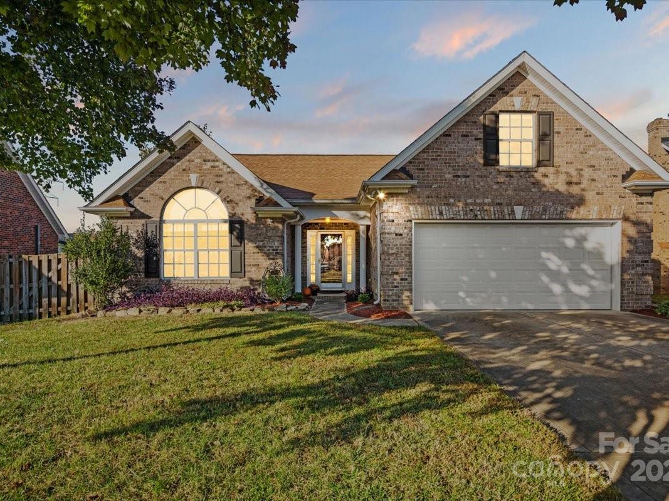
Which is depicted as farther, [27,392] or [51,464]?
[27,392]

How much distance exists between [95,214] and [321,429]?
1071 cm

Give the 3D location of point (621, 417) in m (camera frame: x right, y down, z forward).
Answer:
(2.94, 1.71, 3.52)

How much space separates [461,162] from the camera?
31.7 ft

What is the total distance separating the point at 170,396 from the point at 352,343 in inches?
122

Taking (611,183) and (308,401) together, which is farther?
(611,183)

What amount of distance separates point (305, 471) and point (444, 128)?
29.8 feet

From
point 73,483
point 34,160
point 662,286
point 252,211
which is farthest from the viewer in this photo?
point 662,286

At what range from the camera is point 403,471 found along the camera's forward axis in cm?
270

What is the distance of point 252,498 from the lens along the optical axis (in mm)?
2443

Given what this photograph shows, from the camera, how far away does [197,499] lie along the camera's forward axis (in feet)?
8.09

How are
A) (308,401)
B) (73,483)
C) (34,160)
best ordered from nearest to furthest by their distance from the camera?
(73,483)
(308,401)
(34,160)

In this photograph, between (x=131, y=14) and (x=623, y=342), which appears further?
(x=623, y=342)

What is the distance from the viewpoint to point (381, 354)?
563 centimetres

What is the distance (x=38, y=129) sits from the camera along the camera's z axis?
7.19m

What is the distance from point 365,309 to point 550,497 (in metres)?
7.55

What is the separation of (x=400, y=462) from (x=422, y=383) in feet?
5.60

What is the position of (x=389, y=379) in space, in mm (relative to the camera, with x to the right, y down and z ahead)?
(720, 1673, 4559)

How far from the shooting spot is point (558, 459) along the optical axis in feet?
9.20

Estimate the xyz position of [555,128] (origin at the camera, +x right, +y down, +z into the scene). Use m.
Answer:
(6.12, -3.38, 9.60)

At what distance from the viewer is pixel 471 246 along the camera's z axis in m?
9.79

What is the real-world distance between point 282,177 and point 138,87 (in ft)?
23.3

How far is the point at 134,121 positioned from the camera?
8148 millimetres
